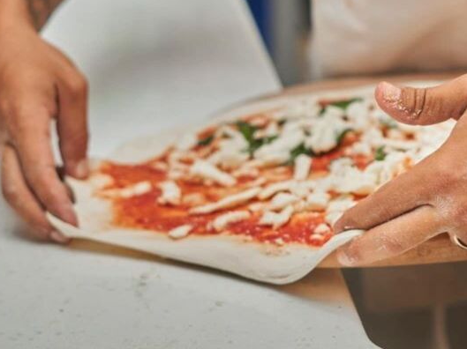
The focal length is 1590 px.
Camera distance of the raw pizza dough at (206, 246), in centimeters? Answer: Looks like 108.5 cm.
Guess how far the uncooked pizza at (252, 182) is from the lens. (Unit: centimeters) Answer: Estimated at 117.9 cm.
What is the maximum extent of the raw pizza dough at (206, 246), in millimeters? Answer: 282 mm, roughly.
